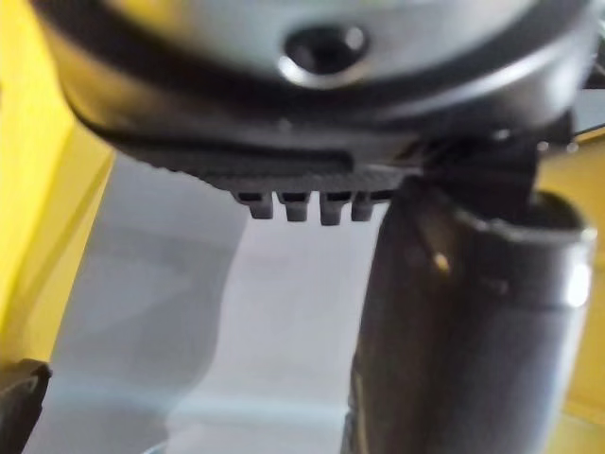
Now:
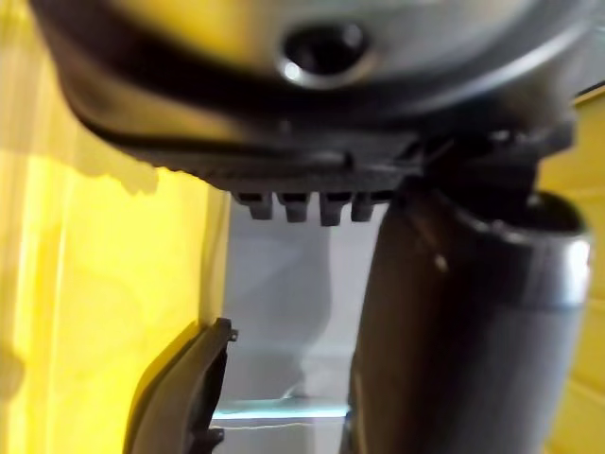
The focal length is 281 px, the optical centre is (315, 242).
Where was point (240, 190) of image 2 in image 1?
on the gripper
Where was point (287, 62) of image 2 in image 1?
moved
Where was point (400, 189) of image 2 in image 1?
on the gripper
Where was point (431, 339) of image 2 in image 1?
on the gripper
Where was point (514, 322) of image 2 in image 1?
on the gripper
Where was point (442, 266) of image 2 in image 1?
on the gripper
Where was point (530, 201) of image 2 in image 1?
on the gripper
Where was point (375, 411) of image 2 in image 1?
on the gripper
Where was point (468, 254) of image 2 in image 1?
on the gripper
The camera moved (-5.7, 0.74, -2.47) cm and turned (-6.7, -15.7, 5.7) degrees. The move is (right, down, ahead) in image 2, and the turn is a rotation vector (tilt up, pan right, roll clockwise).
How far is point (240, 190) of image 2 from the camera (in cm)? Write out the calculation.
Same point in image 1: it moves with the camera, so can't triangulate
Depth by eye ≈ 8.0 cm
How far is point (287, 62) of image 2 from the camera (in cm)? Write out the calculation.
Same point in image 1: it moved, so can't triangulate
Depth by eye ≈ 4.2 cm
